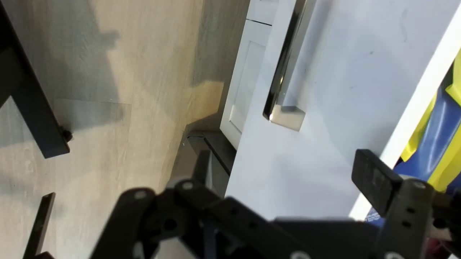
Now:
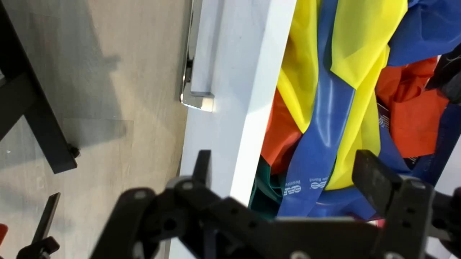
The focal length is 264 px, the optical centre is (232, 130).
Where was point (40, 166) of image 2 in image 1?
[29, 148]
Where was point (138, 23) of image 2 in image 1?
out of view
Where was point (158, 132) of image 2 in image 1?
[157, 117]
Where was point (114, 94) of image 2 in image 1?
[111, 75]
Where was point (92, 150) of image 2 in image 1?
[86, 133]
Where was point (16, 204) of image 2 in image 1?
[3, 188]
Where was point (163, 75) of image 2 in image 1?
[165, 56]
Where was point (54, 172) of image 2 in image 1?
[45, 156]
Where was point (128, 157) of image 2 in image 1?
[124, 142]
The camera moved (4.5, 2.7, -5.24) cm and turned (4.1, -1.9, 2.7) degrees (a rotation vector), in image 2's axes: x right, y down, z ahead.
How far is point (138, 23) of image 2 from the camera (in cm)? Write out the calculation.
Match in image 1: out of view, so can't triangulate
Depth ≈ 86.1 cm
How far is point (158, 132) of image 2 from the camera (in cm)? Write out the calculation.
Match in image 1: (157, 117)
Lens distortion: small
With the camera's turn undone = (157, 117) rotated by (-4.1, 1.9, -2.7) degrees = (166, 139)
Parallax in x = 166 - 158 = 8 px, too small to triangulate
Depth ≈ 103.3 cm
